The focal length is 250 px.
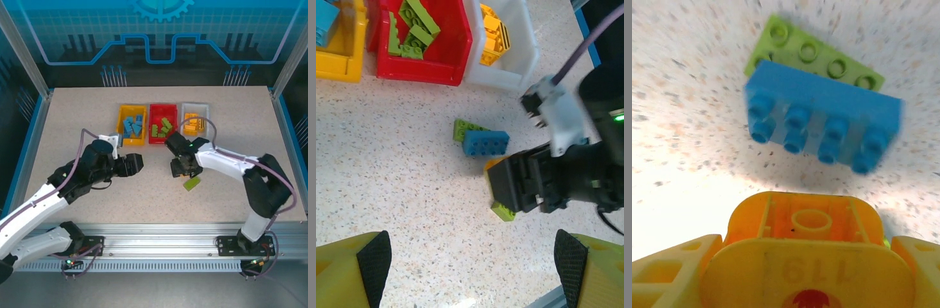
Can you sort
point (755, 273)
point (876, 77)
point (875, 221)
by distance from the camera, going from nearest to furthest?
point (755, 273), point (875, 221), point (876, 77)

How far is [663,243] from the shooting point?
152 millimetres

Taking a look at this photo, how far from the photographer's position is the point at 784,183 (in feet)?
0.467

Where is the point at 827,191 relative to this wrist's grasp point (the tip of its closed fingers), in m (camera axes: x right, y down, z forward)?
(0.015, -0.014, 0.050)

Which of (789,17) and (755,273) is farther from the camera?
(789,17)

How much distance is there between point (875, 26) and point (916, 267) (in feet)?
0.375

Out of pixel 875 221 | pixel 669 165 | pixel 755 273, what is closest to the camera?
pixel 755 273

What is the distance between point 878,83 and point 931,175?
0.063 metres

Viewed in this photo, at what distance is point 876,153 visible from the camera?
9.9 cm

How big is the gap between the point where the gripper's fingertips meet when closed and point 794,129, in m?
0.048

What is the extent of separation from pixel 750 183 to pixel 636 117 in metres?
0.070

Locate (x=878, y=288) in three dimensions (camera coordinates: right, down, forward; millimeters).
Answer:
(23, 34, 61)

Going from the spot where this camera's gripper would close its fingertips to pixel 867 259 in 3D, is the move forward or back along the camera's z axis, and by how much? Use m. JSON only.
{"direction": "back", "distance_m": 0.031}

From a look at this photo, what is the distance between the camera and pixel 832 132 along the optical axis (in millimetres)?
99

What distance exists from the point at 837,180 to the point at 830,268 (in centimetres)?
8.3

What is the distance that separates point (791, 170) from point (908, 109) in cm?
7.2

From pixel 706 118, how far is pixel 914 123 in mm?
113

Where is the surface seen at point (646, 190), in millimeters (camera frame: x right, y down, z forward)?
(-78, 21, 147)

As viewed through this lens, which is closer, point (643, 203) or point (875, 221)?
point (875, 221)

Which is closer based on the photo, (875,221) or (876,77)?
(875,221)

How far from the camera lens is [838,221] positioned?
0.093 m

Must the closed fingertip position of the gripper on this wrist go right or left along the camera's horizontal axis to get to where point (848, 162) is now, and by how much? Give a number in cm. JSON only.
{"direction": "right", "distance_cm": 2.0}

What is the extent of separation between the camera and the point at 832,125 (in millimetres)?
97

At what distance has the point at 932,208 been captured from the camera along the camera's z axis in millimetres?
140

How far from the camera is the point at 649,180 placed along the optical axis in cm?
14.6

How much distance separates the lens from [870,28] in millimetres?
126

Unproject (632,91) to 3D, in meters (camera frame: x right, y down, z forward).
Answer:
(-0.081, -0.033, 0.138)
